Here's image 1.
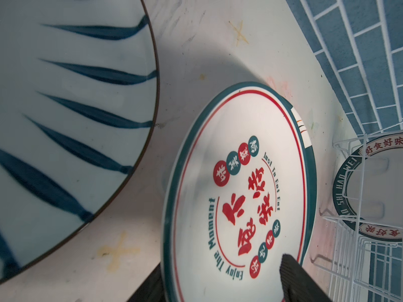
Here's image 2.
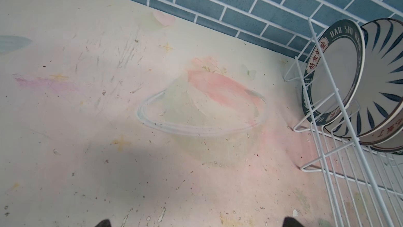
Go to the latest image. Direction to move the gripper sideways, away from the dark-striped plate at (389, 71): left.
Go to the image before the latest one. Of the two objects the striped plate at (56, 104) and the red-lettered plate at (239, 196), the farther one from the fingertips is the striped plate.
